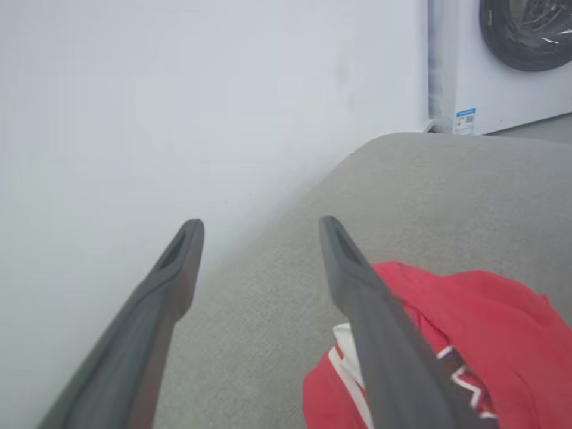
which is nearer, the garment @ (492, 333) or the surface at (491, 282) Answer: garment @ (492, 333)
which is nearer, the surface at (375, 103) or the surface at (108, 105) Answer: surface at (108, 105)
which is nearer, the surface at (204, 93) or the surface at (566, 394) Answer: surface at (566, 394)
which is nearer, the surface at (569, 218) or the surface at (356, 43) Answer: surface at (569, 218)
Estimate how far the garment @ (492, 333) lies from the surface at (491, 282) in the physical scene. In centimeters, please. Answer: 6.7
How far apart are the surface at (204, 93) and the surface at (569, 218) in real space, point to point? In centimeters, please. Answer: 54.4
